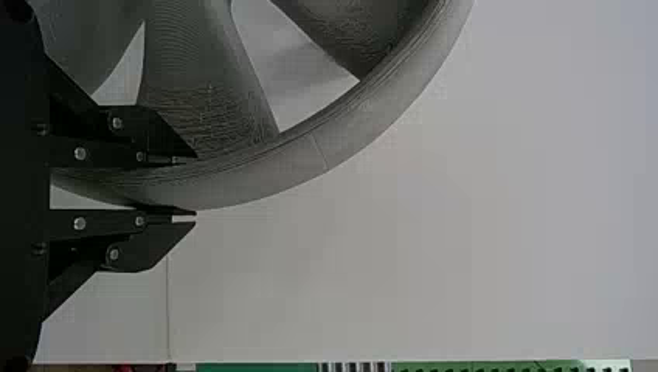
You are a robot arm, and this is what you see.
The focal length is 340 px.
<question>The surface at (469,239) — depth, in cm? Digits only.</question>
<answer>30.2</answer>
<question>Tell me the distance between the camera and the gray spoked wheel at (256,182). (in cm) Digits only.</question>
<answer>12.1</answer>
